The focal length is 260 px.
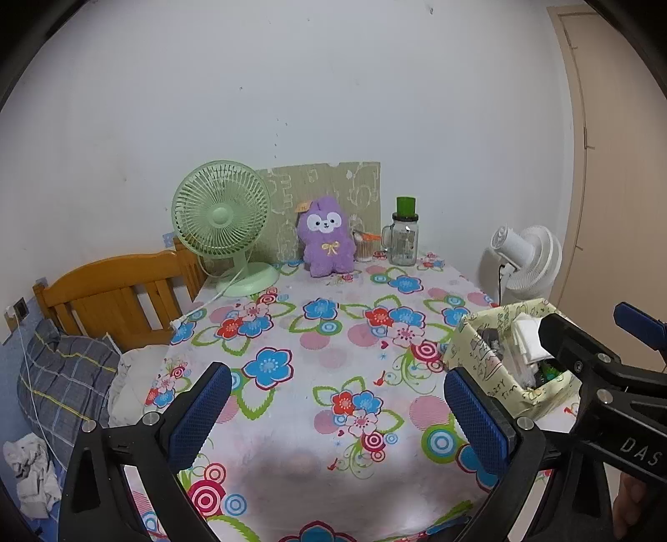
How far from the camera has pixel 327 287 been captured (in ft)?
2.026

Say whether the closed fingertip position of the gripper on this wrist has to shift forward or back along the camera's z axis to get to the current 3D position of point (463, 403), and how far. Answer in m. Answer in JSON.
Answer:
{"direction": "back", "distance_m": 0.043}

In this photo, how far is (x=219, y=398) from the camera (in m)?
0.094

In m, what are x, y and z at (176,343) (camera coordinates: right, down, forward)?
(-0.325, 0.107, 0.444)

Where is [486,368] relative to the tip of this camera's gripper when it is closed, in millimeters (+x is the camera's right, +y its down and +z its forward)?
(175, 55, 123)

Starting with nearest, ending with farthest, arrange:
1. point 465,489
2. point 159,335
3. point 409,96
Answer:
point 465,489
point 409,96
point 159,335

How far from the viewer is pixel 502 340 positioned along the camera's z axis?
0.337 m

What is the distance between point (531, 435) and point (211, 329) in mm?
539

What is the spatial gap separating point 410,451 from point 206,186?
22.10 inches

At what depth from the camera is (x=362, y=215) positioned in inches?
29.99

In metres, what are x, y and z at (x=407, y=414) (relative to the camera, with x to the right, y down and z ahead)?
(0.093, 0.162, 0.301)

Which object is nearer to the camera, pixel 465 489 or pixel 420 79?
pixel 465 489

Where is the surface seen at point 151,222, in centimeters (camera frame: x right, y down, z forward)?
(-57.5, -21.5, 62.6)

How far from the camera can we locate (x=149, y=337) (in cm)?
75.9

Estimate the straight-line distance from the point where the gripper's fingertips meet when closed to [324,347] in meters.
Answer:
0.307

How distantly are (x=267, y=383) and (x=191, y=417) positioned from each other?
1.025 ft

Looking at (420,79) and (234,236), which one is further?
(420,79)

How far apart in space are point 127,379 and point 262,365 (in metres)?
0.402

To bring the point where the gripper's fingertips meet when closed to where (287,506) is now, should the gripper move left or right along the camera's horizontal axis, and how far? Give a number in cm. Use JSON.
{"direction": "left", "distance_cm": 5.2}

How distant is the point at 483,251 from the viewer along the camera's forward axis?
2.953ft

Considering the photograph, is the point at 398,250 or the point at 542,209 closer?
the point at 398,250

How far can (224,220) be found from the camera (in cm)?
46.9

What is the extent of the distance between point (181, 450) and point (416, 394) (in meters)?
0.328

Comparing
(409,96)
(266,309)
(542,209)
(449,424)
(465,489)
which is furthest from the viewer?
(542,209)

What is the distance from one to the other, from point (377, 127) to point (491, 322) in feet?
2.029

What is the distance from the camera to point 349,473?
0.236 metres

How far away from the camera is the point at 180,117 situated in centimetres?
50.5
